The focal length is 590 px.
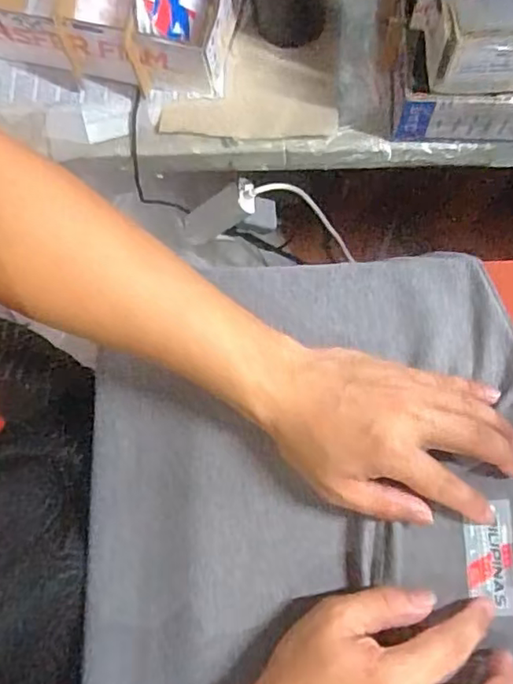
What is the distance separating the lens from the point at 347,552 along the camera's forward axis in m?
0.387

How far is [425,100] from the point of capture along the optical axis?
1.644 feet

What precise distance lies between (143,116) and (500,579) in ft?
1.697

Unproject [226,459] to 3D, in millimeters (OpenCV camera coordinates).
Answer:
(-18, 76, 398)

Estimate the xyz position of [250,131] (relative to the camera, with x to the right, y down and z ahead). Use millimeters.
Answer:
(-5, -215, 589)

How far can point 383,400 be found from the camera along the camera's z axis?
352 mm

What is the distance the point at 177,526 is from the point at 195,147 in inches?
14.82

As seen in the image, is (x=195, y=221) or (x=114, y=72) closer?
(x=114, y=72)

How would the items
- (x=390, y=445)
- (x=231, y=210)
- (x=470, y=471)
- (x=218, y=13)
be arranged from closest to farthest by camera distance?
(x=390, y=445), (x=470, y=471), (x=218, y=13), (x=231, y=210)

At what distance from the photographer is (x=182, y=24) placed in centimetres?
56.8

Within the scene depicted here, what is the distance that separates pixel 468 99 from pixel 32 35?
1.396 ft

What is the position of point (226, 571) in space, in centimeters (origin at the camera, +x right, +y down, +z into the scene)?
(-1.8, 14.5, 39.0)

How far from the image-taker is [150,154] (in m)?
0.605

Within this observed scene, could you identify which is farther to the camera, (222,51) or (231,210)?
(231,210)

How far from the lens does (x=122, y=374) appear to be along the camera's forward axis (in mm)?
426

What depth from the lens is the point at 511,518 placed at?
37.3 centimetres

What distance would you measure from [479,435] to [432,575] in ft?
0.311

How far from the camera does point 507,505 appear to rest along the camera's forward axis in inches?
14.76

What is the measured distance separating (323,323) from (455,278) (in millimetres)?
98

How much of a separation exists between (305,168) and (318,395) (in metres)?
0.339

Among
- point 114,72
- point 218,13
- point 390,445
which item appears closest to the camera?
point 390,445

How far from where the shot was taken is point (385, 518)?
363 millimetres
